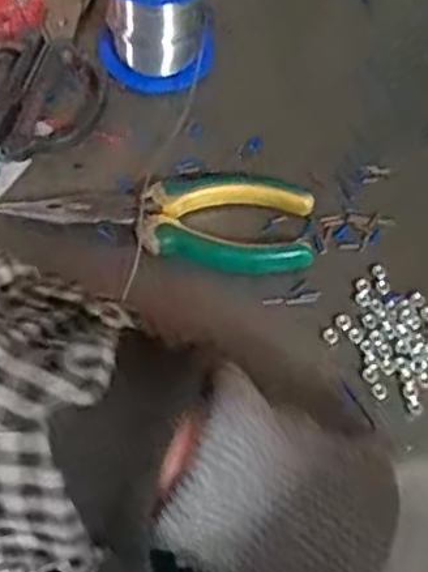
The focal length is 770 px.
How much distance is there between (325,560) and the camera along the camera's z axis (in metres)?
0.187

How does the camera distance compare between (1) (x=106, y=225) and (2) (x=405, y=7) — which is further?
(2) (x=405, y=7)

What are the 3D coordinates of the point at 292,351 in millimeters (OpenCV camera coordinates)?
(37, 31, 364)

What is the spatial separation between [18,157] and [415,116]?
0.223 metres

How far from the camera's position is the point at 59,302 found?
0.813ft

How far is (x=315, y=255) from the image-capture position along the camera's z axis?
38.8cm

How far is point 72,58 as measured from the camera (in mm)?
448

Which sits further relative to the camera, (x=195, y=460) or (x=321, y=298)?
(x=321, y=298)

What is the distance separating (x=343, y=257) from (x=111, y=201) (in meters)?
0.121

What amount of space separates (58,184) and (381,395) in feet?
0.639

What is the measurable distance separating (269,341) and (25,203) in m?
0.144

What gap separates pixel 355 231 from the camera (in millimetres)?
397

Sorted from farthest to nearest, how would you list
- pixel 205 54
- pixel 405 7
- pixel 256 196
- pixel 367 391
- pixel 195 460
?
1. pixel 405 7
2. pixel 205 54
3. pixel 256 196
4. pixel 367 391
5. pixel 195 460

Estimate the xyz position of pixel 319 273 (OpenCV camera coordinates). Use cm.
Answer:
(5.1, -0.6, 38.3)

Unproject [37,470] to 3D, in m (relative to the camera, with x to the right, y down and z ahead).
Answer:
(-0.045, 0.047, 0.192)

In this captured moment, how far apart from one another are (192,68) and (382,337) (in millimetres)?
189

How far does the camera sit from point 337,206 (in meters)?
0.404

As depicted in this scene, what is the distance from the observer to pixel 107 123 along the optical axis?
1.403ft

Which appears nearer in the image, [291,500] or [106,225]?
[291,500]

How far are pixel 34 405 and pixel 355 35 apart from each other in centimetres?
37.3

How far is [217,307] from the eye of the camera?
1.223ft

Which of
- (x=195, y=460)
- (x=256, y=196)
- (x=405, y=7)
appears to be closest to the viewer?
(x=195, y=460)

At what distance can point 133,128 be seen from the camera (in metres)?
0.427
